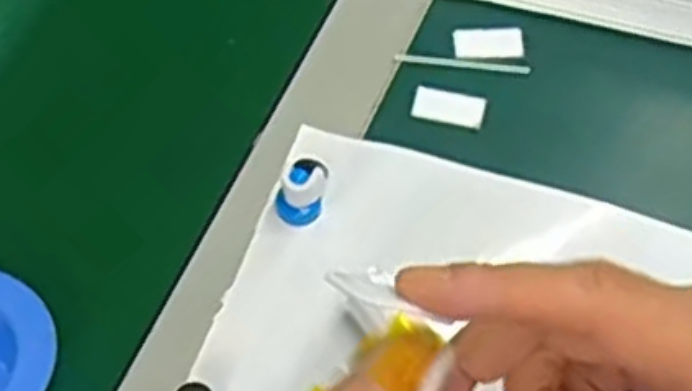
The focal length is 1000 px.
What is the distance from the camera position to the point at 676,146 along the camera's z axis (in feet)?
1.431

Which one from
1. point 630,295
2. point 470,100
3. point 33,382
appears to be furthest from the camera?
point 470,100

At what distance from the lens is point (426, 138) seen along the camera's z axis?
433 millimetres

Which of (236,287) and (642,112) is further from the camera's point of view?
(642,112)

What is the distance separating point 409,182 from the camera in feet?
1.377

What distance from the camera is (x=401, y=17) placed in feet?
1.540

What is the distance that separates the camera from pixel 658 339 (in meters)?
0.226

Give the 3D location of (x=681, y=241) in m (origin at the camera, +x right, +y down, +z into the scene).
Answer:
(0.131, 0.018, 0.401)

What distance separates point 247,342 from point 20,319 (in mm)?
86

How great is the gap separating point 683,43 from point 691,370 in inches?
10.51

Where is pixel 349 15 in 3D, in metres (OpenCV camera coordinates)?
(0.001, -0.083, 0.466)

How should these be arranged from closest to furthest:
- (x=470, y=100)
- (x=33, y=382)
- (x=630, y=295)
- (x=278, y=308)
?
(x=630, y=295), (x=33, y=382), (x=278, y=308), (x=470, y=100)

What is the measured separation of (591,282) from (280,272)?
7.26 inches

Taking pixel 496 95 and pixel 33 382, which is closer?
pixel 33 382

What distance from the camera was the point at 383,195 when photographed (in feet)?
1.368

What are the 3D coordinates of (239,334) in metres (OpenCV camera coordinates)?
(-0.041, 0.054, 0.380)

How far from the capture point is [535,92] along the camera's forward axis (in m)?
0.447

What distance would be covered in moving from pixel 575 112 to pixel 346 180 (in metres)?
0.106

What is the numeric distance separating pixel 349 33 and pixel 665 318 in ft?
0.868

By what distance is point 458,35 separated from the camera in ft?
1.520

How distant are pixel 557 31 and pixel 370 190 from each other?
12.0cm

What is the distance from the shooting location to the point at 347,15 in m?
0.466

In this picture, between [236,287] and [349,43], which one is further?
[349,43]
